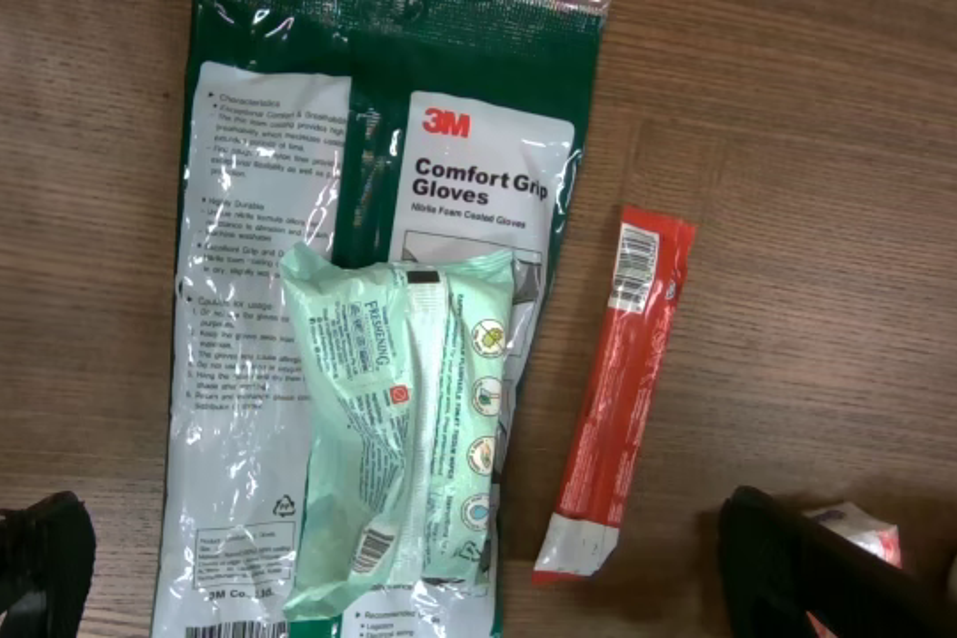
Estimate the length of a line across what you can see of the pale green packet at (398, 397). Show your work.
Physical span ≈ 10.9 cm
Endpoints: (397, 265), (401, 584)
Span in pixels = √((401 − 397)² + (584 − 265)²) = 319 px
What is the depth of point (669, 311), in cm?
22.3
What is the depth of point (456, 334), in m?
0.185
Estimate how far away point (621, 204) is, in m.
0.224
